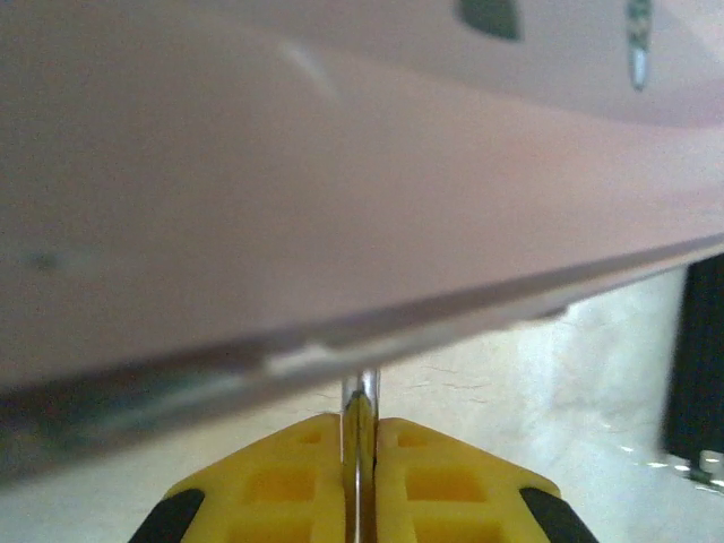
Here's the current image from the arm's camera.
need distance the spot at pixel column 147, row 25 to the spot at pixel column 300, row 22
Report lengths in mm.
around 38 mm
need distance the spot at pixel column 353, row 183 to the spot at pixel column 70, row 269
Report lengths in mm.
around 72 mm
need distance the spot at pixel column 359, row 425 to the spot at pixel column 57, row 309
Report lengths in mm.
around 61 mm
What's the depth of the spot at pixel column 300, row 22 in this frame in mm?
around 110 mm
